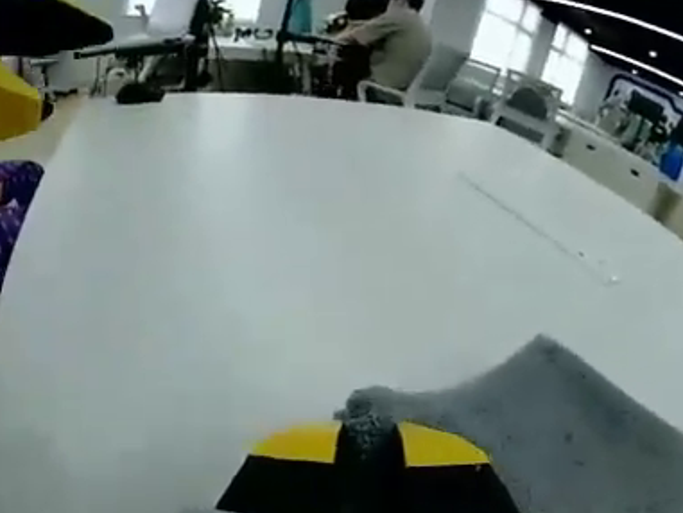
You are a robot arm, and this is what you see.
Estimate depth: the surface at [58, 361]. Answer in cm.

16.3 cm.

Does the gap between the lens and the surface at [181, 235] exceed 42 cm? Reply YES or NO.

NO.

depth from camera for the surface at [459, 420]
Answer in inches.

5.9 in.

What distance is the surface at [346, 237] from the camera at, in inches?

13.3 in.

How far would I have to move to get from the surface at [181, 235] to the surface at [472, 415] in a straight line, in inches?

9.7 in.

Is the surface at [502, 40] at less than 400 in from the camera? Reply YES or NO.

YES.

